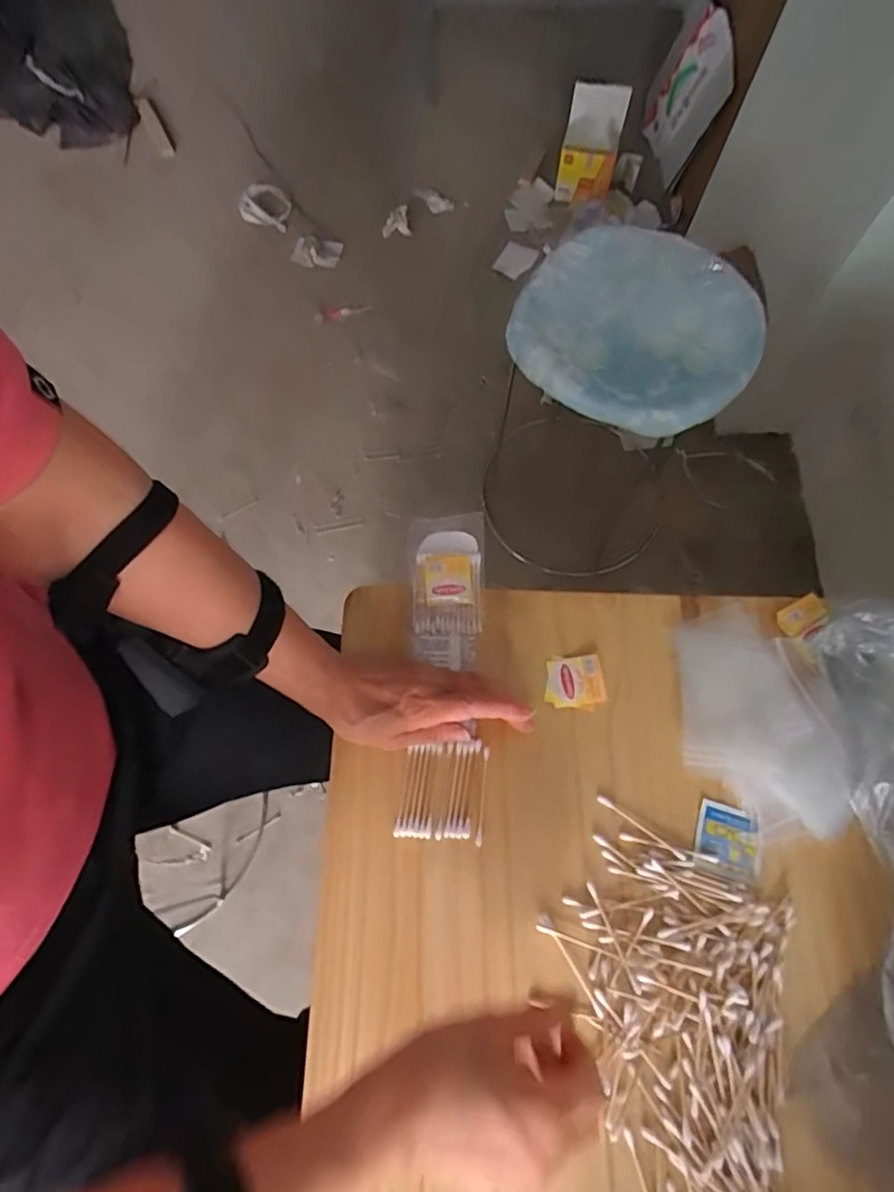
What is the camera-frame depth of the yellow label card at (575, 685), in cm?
47.5
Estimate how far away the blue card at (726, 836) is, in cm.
43.6
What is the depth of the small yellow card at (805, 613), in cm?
49.7
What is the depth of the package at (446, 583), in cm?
50.3
